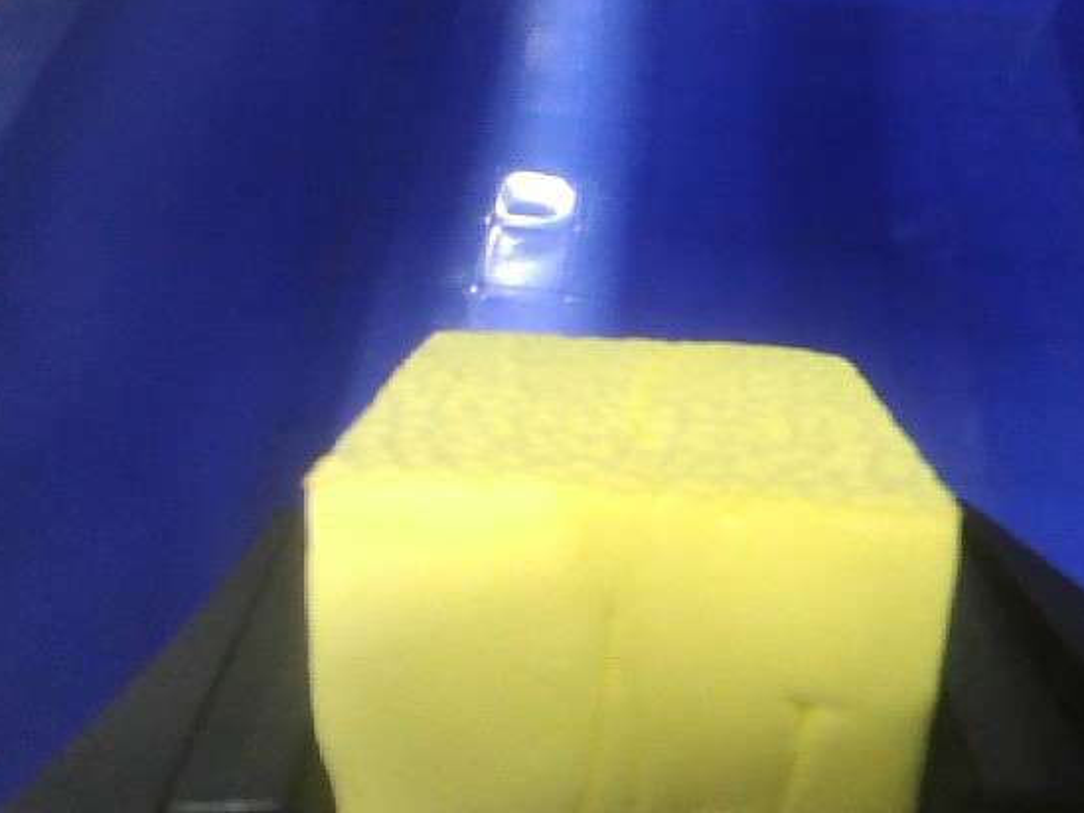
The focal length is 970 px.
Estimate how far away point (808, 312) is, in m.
0.38
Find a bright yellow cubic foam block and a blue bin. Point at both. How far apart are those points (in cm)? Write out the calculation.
Bright yellow cubic foam block: pixel (626, 575), depth ≈ 7.5 cm
Blue bin: pixel (911, 121), depth ≈ 44.6 cm
Offset across the image ≈ 16.9 cm
Depth offset = 44.6 − 7.5 = 37.1 cm
Total distance = √(offset across the image² + depth offset²) = √(16.9² + 37.1²) = 40.8 cm
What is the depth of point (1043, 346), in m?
0.37
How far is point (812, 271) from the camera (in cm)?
39.4
